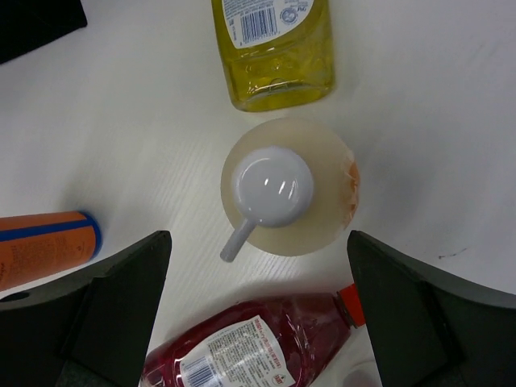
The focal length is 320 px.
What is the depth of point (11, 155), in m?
0.335
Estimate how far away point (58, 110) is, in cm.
32.3
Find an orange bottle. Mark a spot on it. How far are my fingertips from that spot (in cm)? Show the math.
Where the fingertips would meet: at (257, 238), depth ≈ 14.9 cm
Orange bottle: at (43, 245), depth ≈ 24.9 cm
Ahead = object depth - fingertip depth = 24.9 - 14.9 = 10.0 cm
Right of the fingertips ≈ -17.1 cm
Down from the fingertips ≈ 1.9 cm
Total distance = sqrt(ahead^2 + right^2 + down^2) = sqrt(10.0^2 + (-17.1)^2 + 1.9^2) = 19.9 cm
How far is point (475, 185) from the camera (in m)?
0.253
